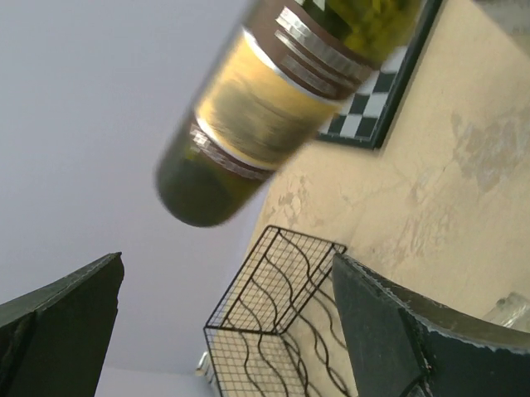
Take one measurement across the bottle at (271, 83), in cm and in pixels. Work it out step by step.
True span ≈ 6.4 cm
Endpoints: (231, 45), (318, 128)
Span in pixels = √((318 − 231)² + (128 − 45)²) = 120 px
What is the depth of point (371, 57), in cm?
16.3
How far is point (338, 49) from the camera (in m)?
0.156
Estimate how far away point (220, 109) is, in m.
0.197
